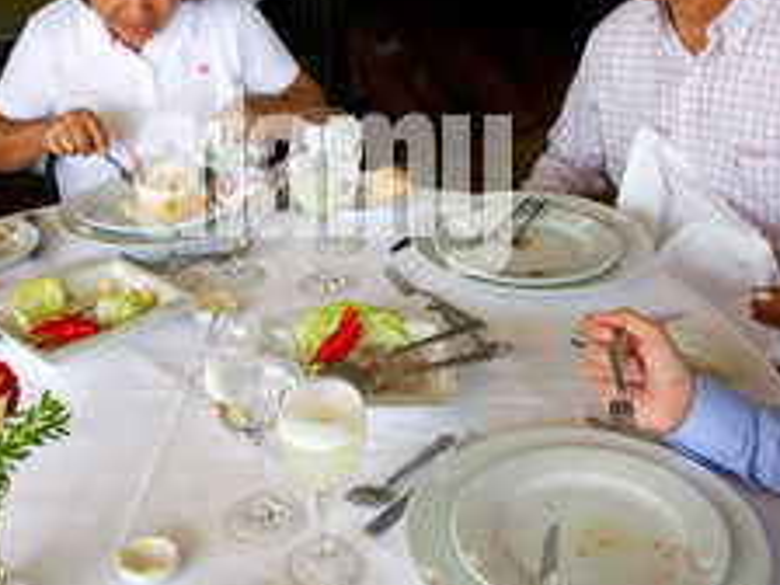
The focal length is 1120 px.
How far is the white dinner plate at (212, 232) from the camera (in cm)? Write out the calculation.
Edge pixels: (56, 211), (269, 223)
Actual size across the line of sight ≈ 34.8 cm
Apparent size = √((269 - 56)² + (223 - 211)²) = 213 px
Depth = focal length · actual size / apparent size = 1120 · 34.8 / 213 = 183.0 cm
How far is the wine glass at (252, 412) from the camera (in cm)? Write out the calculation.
Edge pixels: (247, 317), (256, 546)
Actual size across the line of sight ≈ 25.2 cm
Apparent size = √((256 - 247)² + (546 - 317)²) = 229 px
Depth = focal length · actual size / apparent size = 1120 · 25.2 / 229 = 123.2 cm
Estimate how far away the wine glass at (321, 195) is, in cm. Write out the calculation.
Edge pixels: (325, 114), (323, 299)
Actual size across the line of sight ≈ 28.1 cm
Apparent size = √((325 - 323)² + (299 - 114)²) = 185 px
Depth = focal length · actual size / apparent size = 1120 · 28.1 / 185 = 170.1 cm
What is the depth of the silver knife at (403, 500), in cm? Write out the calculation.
Edge pixels: (367, 536), (479, 435)
Actual size across the line of sight ≈ 16.1 cm
Apparent size = √((479 - 367)² + (536 - 435)²) = 151 px
Depth = focal length · actual size / apparent size = 1120 · 16.1 / 151 = 119.4 cm
